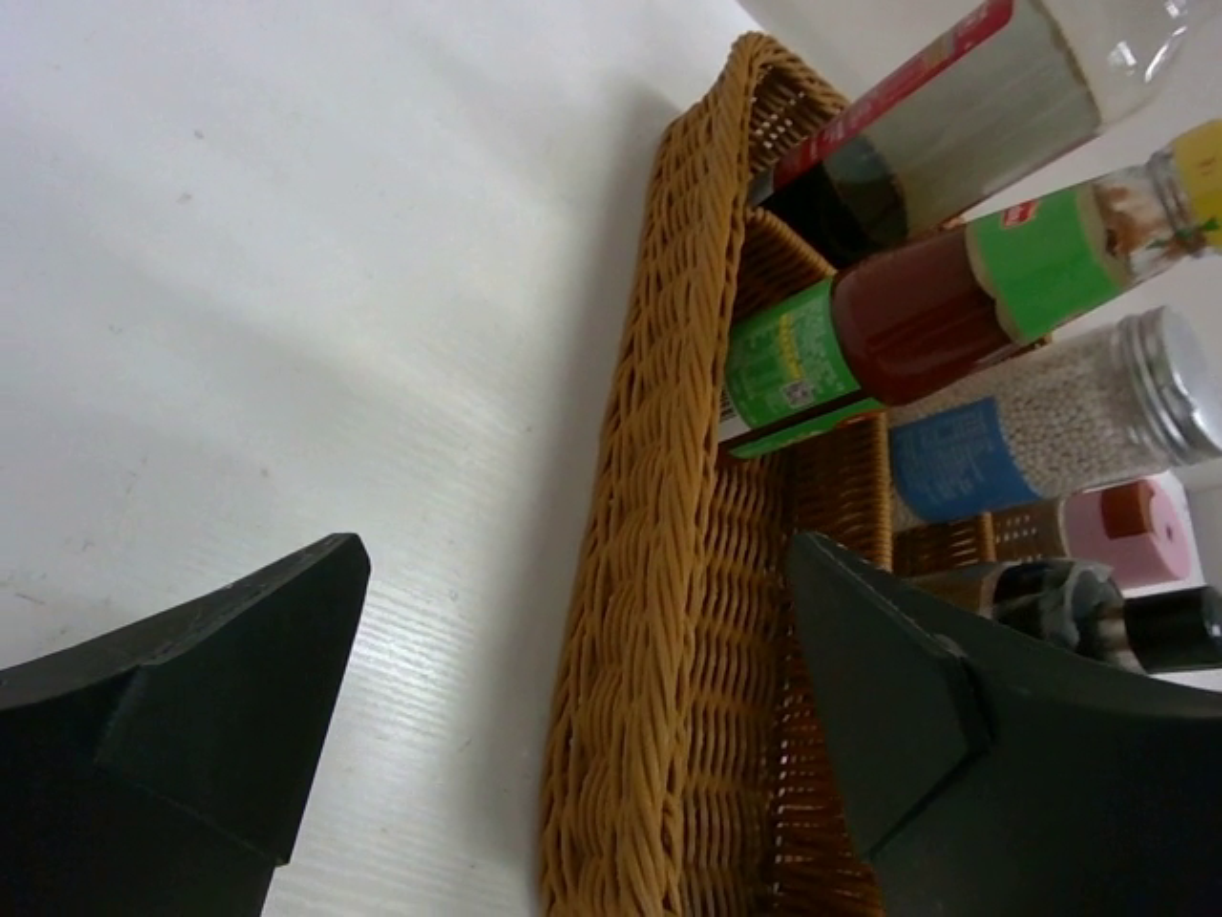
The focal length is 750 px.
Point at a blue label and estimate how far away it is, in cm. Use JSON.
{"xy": [951, 463], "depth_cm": 30.6}
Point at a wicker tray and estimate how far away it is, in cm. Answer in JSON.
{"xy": [659, 602], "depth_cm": 20.4}
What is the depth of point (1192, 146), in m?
0.19
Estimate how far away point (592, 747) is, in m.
0.22
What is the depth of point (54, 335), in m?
0.19
